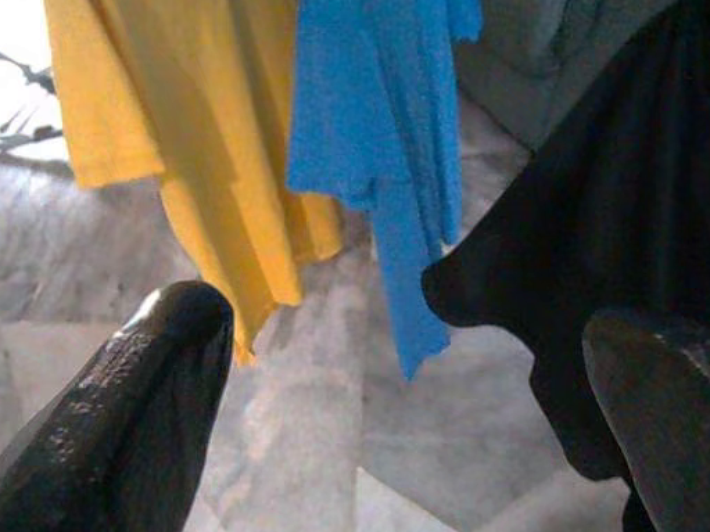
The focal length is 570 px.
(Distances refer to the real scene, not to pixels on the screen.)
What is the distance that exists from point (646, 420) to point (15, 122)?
161.5 centimetres

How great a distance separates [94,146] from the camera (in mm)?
485

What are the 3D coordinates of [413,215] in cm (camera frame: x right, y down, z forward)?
(6.1, -5.2, 58.5)

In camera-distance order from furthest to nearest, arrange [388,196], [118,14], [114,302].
[114,302]
[388,196]
[118,14]

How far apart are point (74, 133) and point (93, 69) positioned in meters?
0.064

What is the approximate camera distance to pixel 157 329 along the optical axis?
7.9cm

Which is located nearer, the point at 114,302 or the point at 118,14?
the point at 118,14

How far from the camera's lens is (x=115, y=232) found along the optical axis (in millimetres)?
1128

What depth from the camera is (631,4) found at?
0.838 metres

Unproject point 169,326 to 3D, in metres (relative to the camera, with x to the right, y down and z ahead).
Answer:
(-0.026, 0.009, 0.080)

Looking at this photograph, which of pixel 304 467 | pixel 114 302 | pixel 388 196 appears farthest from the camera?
pixel 114 302

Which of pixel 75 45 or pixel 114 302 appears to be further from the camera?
pixel 114 302

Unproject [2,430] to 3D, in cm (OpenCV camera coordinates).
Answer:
(-52.0, 24.3, 83.5)

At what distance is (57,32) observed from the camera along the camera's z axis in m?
0.440

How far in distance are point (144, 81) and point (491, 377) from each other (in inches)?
25.24

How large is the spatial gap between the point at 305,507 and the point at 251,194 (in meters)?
0.414

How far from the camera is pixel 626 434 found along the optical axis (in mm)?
86

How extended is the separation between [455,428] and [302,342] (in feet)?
0.921

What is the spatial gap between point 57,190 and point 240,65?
85.5cm

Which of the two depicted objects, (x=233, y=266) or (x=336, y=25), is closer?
(x=336, y=25)

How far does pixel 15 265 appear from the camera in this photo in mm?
1071

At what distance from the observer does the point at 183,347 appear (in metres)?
0.078

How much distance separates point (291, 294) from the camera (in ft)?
2.683
